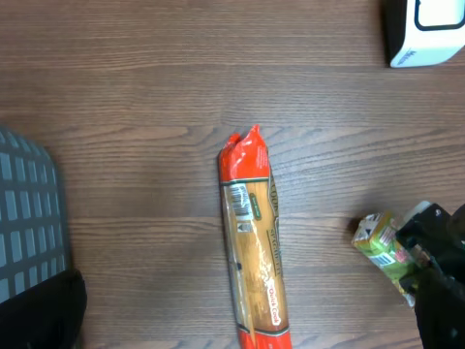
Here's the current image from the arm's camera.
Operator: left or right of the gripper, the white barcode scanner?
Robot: right
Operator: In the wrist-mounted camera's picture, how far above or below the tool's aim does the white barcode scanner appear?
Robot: 7.1 cm up
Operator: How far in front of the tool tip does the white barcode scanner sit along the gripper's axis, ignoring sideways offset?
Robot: 36.9 cm
